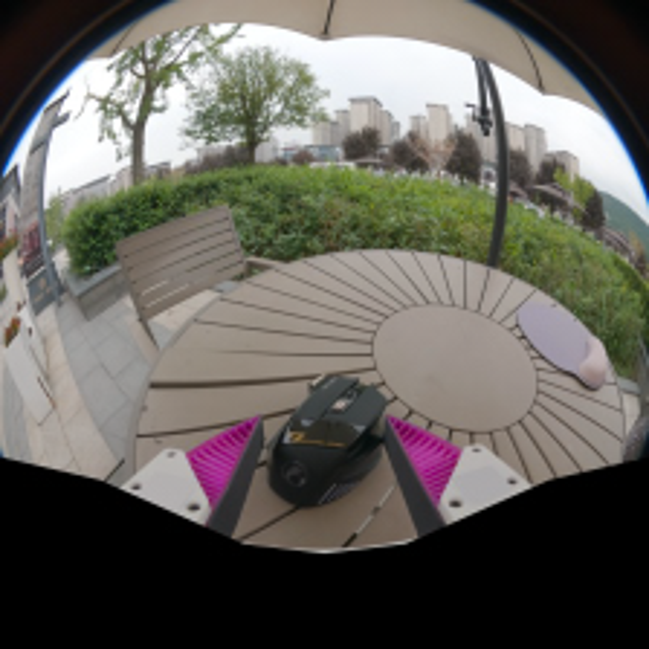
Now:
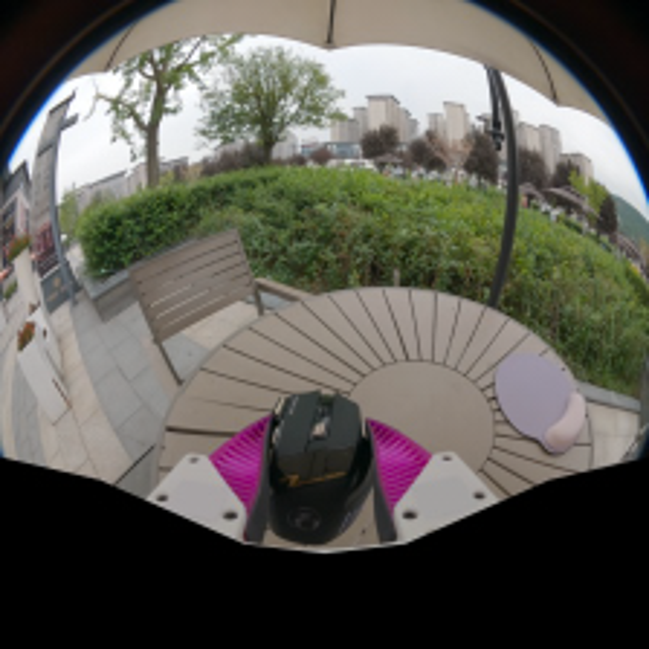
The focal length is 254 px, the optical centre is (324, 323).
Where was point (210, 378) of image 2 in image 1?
[204, 327]
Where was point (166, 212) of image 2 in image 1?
[151, 209]
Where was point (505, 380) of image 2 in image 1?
[527, 322]
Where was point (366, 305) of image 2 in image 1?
[372, 262]
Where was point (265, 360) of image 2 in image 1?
[268, 307]
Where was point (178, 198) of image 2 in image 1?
[163, 195]
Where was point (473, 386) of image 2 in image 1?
[499, 326]
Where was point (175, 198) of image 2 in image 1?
[160, 195]
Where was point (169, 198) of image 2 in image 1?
[154, 195]
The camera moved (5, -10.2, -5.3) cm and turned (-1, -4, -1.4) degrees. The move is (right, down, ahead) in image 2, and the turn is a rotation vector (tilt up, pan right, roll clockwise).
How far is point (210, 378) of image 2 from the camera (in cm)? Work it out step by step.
Same point in image 1: (204, 327)
Lens distortion: too large to triangulate
Depth ≈ 41.8 cm
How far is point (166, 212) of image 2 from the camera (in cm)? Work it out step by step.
Same point in image 1: (151, 209)
Lens distortion: too large to triangulate
Depth ≈ 252.2 cm
